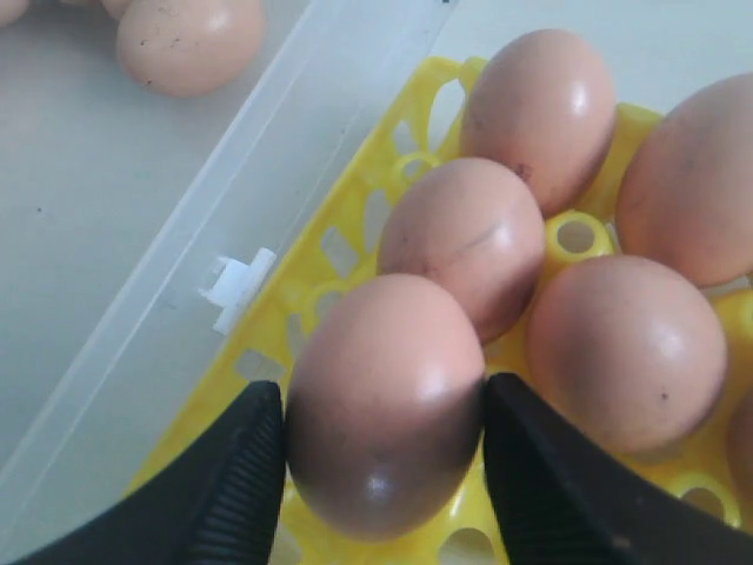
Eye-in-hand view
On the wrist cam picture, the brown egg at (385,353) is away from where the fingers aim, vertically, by 2.0 centimeters up.
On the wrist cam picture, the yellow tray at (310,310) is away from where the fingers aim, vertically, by 0.5 centimeters up.
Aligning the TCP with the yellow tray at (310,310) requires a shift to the left.
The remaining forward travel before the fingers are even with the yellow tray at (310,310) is 4.4 centimeters.
